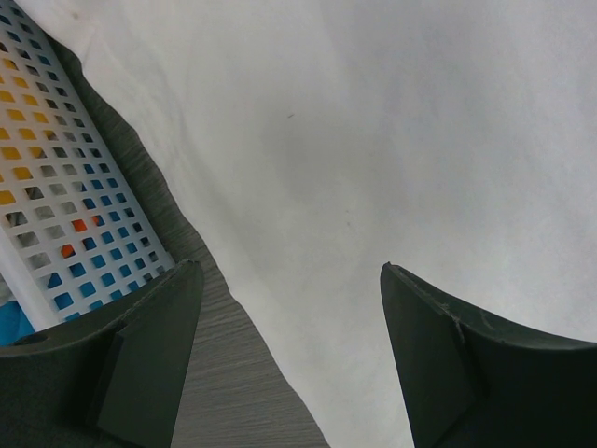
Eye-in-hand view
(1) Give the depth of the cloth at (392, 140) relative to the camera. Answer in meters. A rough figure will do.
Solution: 0.17 meters
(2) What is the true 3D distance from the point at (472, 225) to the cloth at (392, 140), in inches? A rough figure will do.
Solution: 2 inches
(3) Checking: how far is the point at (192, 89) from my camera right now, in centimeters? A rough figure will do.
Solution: 21 centimeters
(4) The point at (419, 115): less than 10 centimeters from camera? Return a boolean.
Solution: false
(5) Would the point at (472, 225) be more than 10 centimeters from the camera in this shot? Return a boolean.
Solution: true
